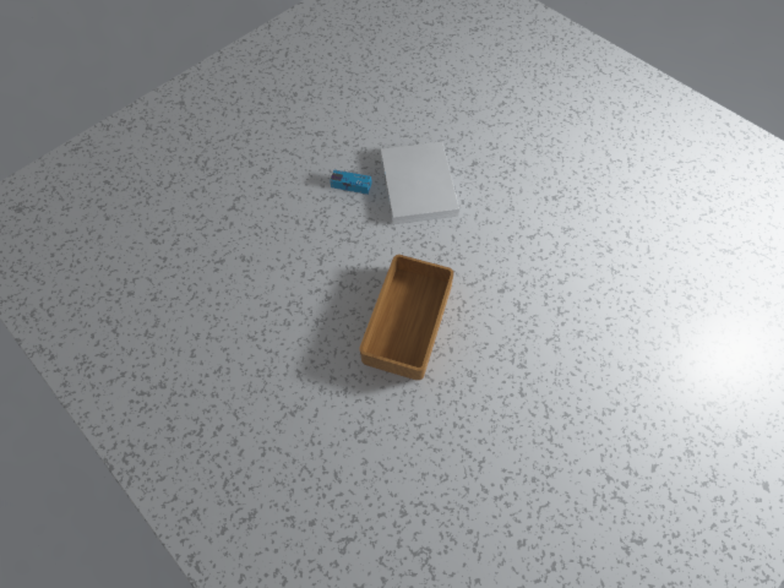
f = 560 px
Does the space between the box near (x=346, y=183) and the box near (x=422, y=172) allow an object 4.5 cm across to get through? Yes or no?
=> no
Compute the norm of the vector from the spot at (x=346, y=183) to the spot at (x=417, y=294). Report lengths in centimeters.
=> around 21.2 cm
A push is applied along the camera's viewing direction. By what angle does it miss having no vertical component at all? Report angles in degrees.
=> around 62°
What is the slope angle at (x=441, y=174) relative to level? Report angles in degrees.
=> around 0°
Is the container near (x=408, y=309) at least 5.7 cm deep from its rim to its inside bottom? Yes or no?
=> no
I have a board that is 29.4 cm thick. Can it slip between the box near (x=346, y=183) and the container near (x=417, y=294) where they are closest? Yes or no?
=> no
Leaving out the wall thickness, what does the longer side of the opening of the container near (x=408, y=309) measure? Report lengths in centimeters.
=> around 14.6 cm
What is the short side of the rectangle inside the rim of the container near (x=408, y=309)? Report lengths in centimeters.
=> around 7.8 cm
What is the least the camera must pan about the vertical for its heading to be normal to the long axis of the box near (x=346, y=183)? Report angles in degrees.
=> around 14°
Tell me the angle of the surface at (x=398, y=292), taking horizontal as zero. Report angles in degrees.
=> around 0°
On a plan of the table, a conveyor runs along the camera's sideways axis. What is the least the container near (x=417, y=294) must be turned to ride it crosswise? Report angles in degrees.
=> around 19°
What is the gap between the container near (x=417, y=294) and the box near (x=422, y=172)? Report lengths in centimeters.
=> around 7.5 cm
